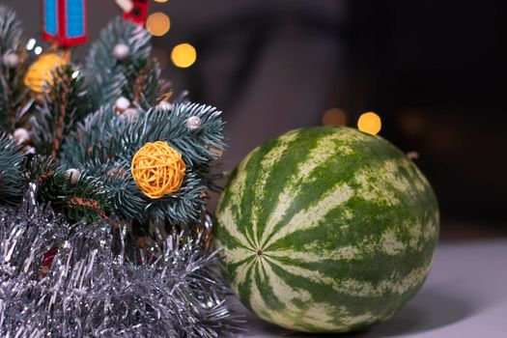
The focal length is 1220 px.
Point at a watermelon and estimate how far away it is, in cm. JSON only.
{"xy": [327, 229], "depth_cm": 106.8}
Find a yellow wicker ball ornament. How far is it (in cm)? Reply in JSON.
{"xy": [157, 169], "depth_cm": 108.7}
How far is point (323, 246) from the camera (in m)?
1.07
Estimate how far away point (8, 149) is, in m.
1.07
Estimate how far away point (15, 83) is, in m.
1.25
